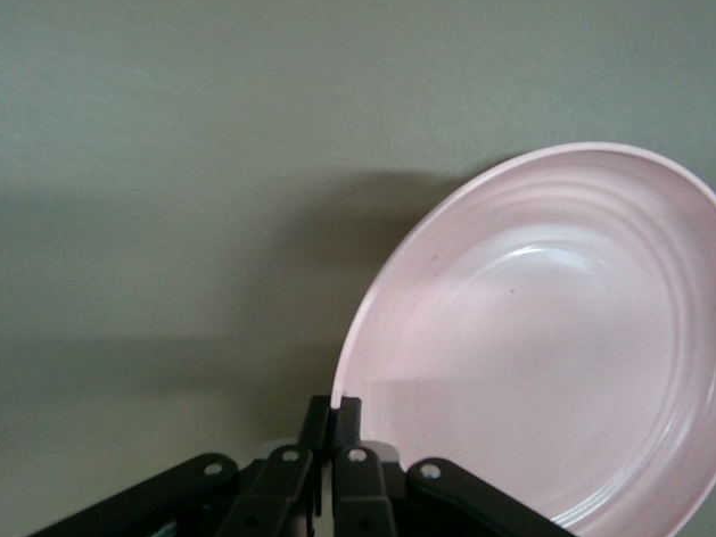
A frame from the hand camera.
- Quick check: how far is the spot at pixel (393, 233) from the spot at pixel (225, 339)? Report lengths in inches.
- Roughly 4.3 inches
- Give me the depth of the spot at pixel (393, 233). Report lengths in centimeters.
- Roughly 24.6 centimeters
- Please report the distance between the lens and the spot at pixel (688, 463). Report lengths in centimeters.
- Roughly 19.3 centimeters
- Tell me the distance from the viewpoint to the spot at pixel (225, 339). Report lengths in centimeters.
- Roughly 24.3 centimeters
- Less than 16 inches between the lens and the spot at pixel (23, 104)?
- Yes
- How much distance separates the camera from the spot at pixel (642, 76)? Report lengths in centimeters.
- Roughly 25.3 centimeters
